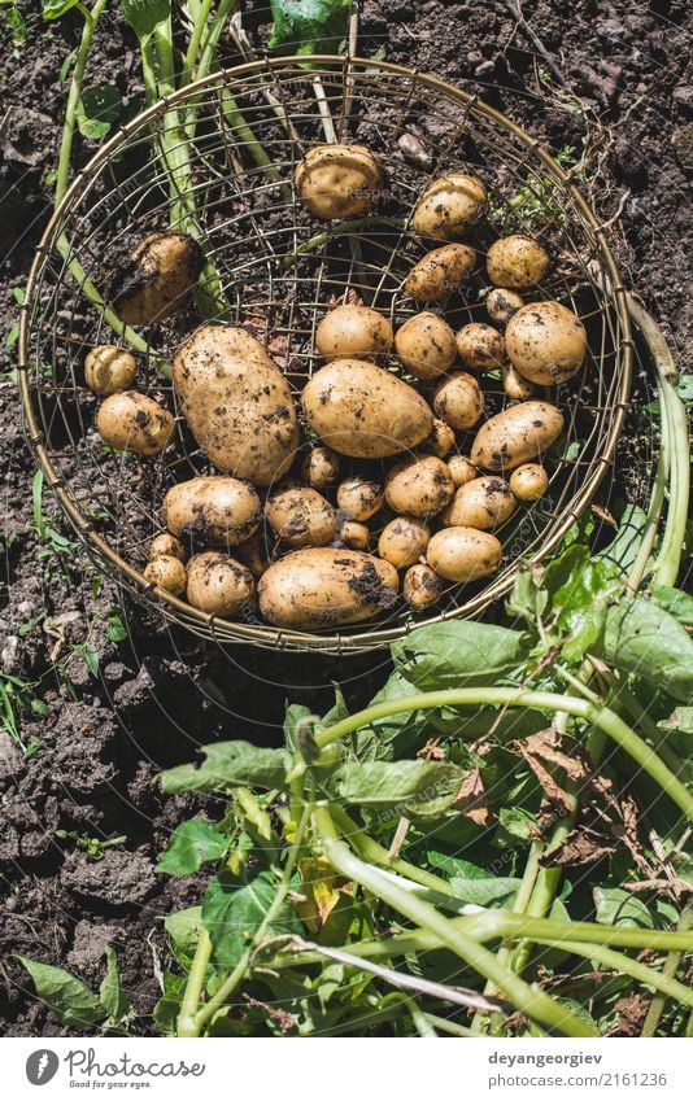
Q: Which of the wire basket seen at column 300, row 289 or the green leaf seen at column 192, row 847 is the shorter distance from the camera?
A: It's the green leaf.
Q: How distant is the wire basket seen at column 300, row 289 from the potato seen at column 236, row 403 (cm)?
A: Approximately 16.2 cm.
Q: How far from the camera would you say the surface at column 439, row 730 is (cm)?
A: Maybe 107.1 cm.
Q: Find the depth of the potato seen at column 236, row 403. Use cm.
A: 108.5 cm or so.
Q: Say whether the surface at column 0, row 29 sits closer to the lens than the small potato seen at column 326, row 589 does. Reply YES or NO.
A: NO.
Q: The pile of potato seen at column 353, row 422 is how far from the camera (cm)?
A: It's about 108.7 cm away.
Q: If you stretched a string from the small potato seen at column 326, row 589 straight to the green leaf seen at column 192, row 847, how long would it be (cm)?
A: They're about 19.2 cm apart.
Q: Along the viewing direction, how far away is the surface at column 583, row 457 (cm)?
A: Close to 115.8 cm.
